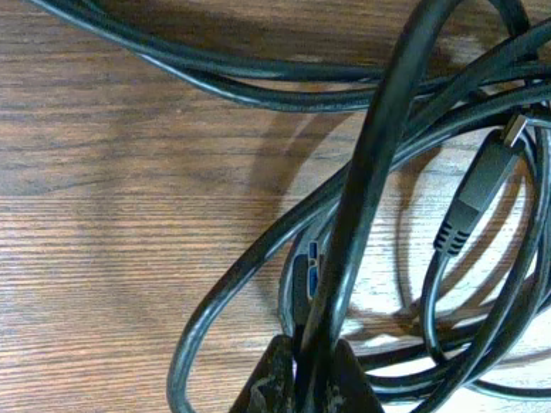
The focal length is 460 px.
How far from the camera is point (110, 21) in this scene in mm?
120

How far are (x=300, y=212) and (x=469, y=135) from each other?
0.224ft

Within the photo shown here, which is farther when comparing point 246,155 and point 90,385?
point 90,385

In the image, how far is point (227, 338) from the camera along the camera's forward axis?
17.4 cm

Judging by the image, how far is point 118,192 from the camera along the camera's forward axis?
144 millimetres

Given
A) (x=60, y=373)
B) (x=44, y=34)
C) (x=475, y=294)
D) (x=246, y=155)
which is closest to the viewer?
(x=44, y=34)

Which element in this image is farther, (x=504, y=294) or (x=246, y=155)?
(x=504, y=294)

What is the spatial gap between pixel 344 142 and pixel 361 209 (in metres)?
0.073

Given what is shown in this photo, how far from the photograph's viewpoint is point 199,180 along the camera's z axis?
0.146 metres

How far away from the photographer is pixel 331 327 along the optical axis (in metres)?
0.085

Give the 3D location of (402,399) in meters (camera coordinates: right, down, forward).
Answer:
(0.055, 0.083, 0.194)

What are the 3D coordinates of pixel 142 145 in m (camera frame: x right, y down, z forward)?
(-0.038, -0.018, 0.139)

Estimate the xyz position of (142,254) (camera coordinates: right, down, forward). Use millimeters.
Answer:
(-42, 16, 153)

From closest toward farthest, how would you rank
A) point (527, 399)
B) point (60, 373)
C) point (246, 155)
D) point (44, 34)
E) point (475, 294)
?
point (44, 34), point (246, 155), point (60, 373), point (475, 294), point (527, 399)

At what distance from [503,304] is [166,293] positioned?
0.128 meters

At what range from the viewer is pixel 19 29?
12.2 centimetres

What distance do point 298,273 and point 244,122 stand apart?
0.051 metres

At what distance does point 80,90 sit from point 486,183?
5.11 inches

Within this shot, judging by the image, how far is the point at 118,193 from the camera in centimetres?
14.4

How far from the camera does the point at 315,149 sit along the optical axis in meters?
0.149

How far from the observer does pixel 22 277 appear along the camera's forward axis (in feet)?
0.491

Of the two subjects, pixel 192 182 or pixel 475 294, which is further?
pixel 475 294

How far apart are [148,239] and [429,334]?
11.4 centimetres
